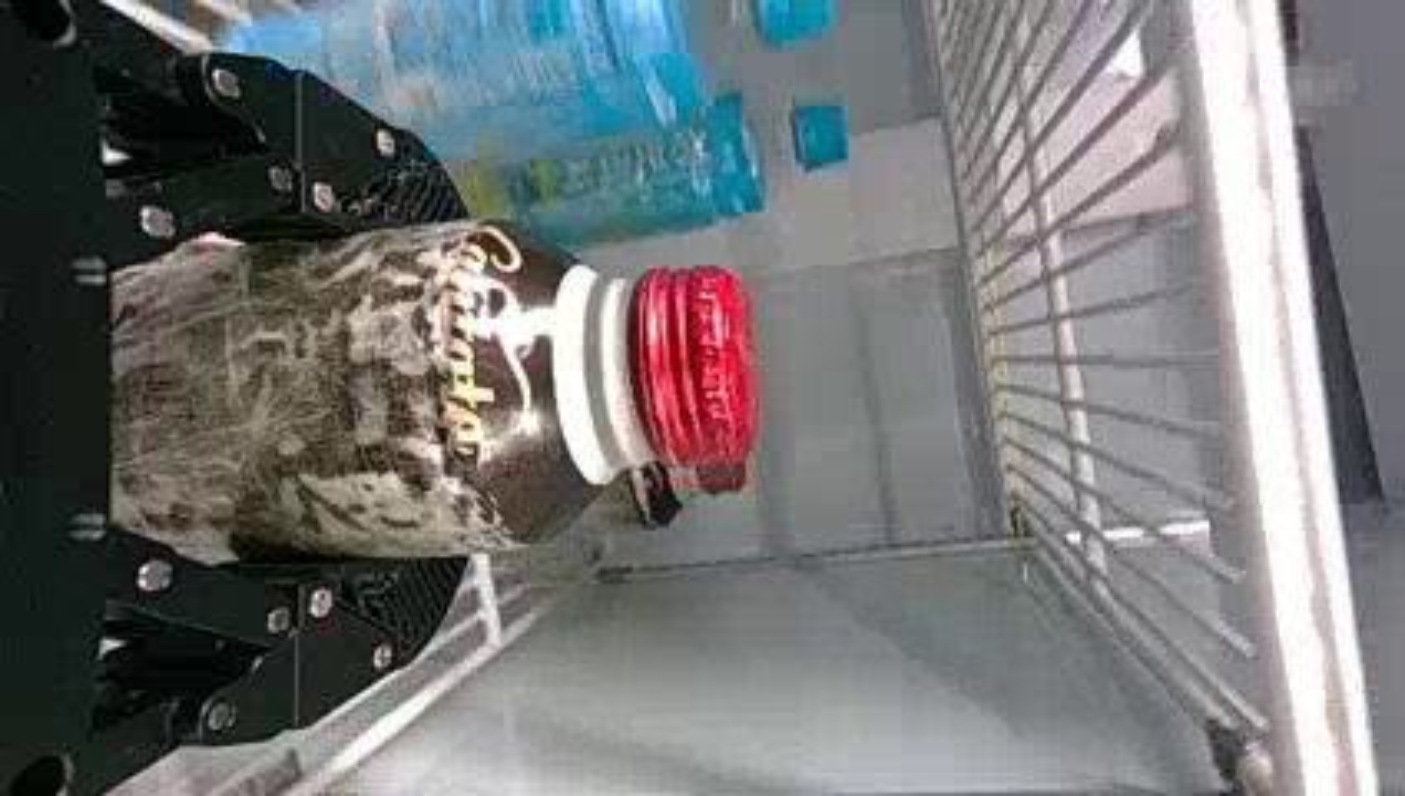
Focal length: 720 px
If this photo were printed on thin paper and viewed through the back against a light, would the red cap at (x=690, y=306) appear to the left or right of the bottle at (x=392, y=389)?
(1) right (2) left
2
Suppose the bottle at (x=392, y=389) leans over sideways onto the red cap at (x=690, y=306). Which side of the bottle at (x=392, y=389) should be propped, left or right, camera's view?
(1) left (2) right
2
